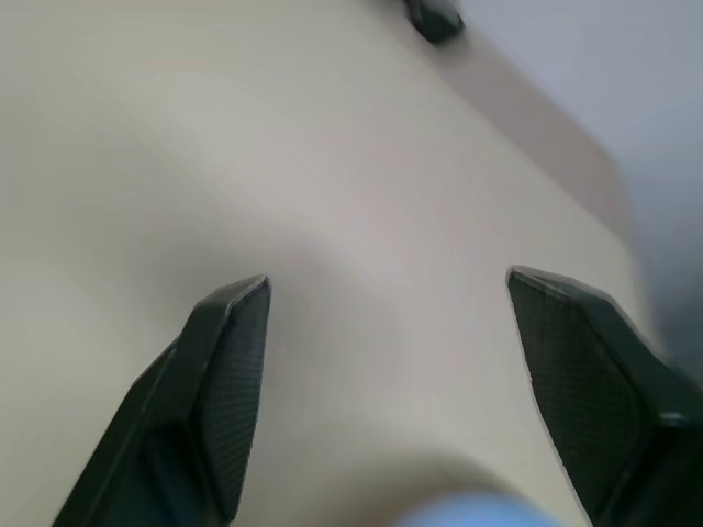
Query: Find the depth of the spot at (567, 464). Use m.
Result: Around 0.075 metres.
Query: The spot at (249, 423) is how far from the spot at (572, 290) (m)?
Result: Around 0.064 metres.
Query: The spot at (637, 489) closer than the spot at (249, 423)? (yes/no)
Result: Yes.
